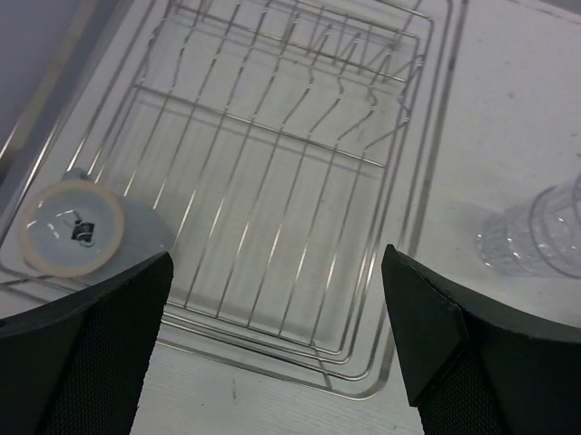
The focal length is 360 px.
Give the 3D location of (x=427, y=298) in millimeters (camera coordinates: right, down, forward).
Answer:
(39, 23, 105)

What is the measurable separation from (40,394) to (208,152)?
0.33 m

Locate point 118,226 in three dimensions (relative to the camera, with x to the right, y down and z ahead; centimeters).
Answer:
(-11.8, 0.4, 23.4)

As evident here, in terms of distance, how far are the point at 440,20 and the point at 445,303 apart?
1.562 ft

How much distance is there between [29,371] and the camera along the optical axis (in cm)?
6.8

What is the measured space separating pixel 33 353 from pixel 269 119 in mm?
354

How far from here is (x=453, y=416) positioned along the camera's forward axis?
8.7 centimetres

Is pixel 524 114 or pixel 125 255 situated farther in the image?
pixel 524 114

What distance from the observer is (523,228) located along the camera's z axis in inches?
12.16

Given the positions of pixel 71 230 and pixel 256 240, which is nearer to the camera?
pixel 71 230

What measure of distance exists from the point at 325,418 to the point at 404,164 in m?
0.28

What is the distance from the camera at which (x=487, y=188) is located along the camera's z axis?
1.320ft

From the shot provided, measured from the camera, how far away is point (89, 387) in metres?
0.09

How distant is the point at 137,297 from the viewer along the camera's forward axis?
114 millimetres

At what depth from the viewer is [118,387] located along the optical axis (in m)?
0.10

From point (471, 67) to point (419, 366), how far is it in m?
0.45

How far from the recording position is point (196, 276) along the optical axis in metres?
0.35

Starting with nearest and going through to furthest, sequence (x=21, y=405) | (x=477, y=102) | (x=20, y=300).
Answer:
(x=21, y=405) < (x=20, y=300) < (x=477, y=102)

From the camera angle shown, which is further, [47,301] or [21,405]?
[47,301]

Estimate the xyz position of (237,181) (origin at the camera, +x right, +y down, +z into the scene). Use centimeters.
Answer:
(-6.2, -4.1, 37.4)

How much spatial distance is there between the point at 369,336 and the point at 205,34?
1.252 feet

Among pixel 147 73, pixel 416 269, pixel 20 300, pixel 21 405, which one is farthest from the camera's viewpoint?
pixel 147 73

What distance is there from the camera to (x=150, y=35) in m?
0.40
